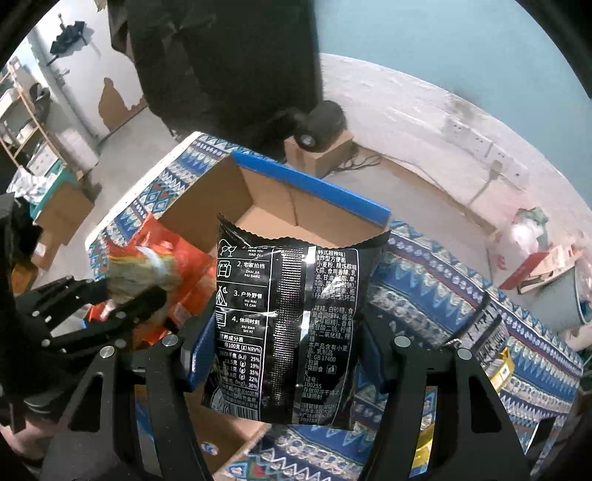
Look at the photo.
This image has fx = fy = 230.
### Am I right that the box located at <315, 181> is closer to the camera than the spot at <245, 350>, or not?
no

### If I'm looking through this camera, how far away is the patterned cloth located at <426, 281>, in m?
0.252

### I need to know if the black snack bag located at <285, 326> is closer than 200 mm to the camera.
yes

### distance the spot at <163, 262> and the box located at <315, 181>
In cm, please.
16.6

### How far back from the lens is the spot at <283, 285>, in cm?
8.9

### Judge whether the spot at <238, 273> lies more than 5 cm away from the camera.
yes

